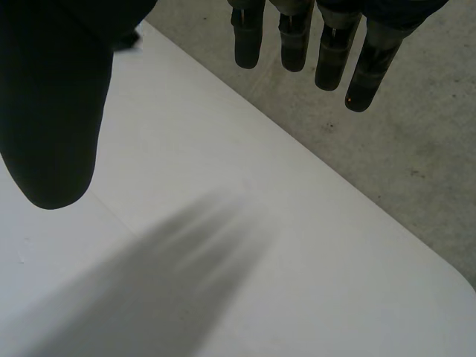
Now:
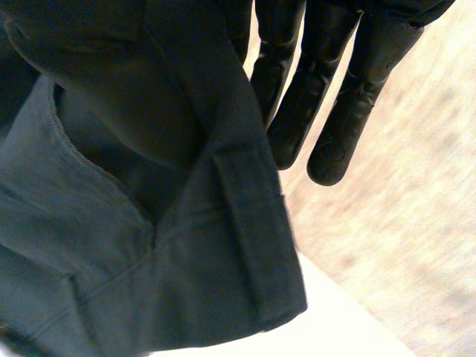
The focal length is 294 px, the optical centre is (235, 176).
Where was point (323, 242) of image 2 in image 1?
[304, 111]
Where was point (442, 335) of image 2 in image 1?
[408, 185]
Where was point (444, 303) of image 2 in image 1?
[414, 156]
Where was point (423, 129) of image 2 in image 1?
out of view
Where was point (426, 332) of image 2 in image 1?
[395, 184]
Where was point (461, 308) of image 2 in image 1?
[428, 158]
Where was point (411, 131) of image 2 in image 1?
out of view
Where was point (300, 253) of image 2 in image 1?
[280, 125]
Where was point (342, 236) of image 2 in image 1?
[323, 103]
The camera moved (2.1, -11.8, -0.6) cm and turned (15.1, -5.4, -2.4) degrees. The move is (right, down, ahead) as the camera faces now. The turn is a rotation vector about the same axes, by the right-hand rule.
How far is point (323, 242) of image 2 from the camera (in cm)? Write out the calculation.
Match in image 1: (304, 111)
Lens distortion: small
Corrected for the turn = (304, 111) rotated by (-15.1, 5.4, 2.4) degrees = (333, 192)
Disparity in y = 192 − 242 = -50 px
Pixels from centre = 192 − 176 = 16 px
Depth = (focal length × move down − pixels from centre × move ahead) / disparity = (294 × (-11.8) − 16 × (-0.6)) / (-50) = (-3469.2 − (-9.6)) / (-50) = -3459.6 / (-50) = 69.2 cm
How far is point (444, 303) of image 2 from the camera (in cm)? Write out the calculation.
Match in image 1: (414, 156)
Lens distortion: small
Corrected for the turn = (414, 156) rotated by (-15.1, 5.4, 2.4) degrees = (458, 244)
Disparity in y = 244 − 303 = -59 px
Pixels from centre = 244 − 176 = 68 px
Depth = (focal length × move down − pixels from centre × move ahead) / disparity = (294 × (-11.8) − 68 × (-0.6)) / (-59) = (-3469.2 − (-40.8)) / (-59) = -3428.4 / (-59) = 58.1 cm
